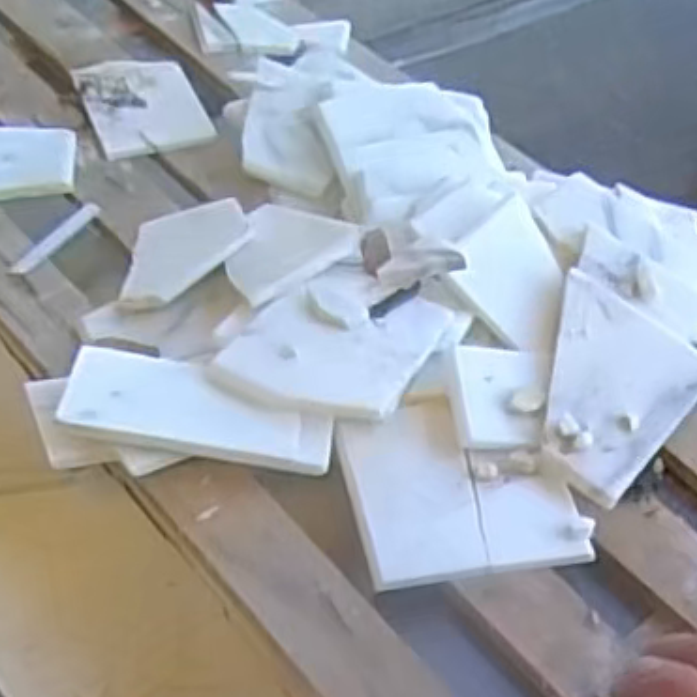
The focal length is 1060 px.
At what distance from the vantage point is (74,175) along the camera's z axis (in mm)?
907

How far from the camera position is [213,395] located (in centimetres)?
68.1

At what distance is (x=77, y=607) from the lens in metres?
0.754

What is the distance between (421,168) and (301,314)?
197 millimetres

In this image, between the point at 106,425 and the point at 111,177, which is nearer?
the point at 106,425

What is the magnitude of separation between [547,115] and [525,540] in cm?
235.7

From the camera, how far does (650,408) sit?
683mm

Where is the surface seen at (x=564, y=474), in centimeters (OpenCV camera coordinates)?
(13.8, 8.0, 66.2)

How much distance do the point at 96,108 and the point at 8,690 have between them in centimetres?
48.8

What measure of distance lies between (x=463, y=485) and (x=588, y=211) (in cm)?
26.5

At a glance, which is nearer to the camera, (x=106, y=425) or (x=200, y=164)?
(x=106, y=425)

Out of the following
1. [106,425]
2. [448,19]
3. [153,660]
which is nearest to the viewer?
[106,425]

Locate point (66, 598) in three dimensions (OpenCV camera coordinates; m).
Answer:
(-0.200, 0.179, 0.760)

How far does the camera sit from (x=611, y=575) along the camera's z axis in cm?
64.7

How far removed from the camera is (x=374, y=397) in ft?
2.209

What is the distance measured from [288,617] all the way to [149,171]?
449 mm

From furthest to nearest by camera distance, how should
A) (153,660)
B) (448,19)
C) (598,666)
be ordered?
1. (448,19)
2. (153,660)
3. (598,666)

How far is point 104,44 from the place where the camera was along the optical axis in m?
1.058

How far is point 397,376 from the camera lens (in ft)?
2.240

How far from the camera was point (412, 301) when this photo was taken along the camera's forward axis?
2.390 feet

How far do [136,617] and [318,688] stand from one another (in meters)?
0.208

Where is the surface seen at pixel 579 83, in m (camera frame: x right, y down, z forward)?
(0.612, -0.688, 2.853)

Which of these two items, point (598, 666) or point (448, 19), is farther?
point (448, 19)
